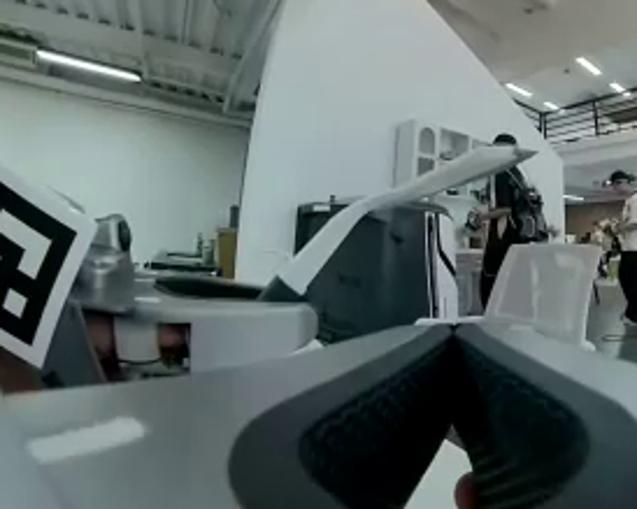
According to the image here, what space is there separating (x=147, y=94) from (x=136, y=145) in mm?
633

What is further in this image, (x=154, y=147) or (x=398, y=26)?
(x=154, y=147)

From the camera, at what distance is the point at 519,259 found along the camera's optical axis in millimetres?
1242

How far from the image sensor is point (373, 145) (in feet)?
9.210

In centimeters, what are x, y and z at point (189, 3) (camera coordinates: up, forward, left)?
(191.5, 253.1, 121.8)

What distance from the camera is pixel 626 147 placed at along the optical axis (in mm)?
3903

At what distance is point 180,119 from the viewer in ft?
14.804

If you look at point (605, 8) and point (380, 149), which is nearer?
point (380, 149)

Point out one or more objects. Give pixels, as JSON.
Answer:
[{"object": "squeegee", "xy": [408, 196]}]

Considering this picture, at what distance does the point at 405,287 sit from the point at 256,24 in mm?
2583

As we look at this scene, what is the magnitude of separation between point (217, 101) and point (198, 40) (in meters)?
1.303

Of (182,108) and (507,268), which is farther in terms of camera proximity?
(182,108)

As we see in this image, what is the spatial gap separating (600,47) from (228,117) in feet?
20.868

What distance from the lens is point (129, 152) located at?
14.354ft

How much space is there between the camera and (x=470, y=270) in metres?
2.809

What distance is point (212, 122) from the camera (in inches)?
181.95

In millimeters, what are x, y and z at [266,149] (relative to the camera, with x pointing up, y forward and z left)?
(488, 1719, 268)

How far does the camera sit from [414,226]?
1511 millimetres
